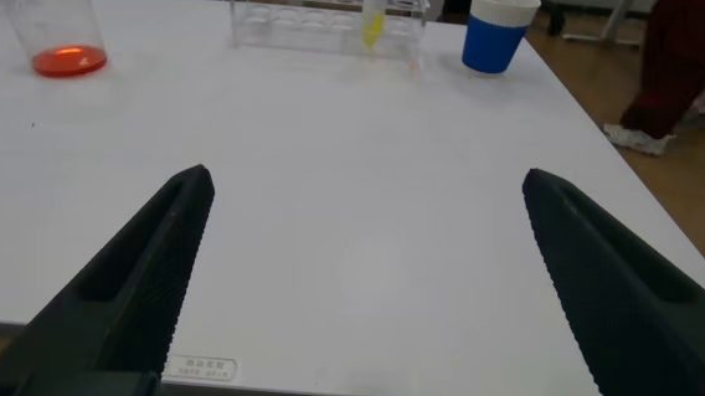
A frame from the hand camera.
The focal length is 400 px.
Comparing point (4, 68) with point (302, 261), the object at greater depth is point (4, 68).
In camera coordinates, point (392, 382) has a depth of 22.2 cm.
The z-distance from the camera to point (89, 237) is 26.9 cm.
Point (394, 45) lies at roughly 51.9 cm from the camera.
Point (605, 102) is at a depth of 210.8 cm.
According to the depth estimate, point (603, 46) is 272.4 cm from the camera.
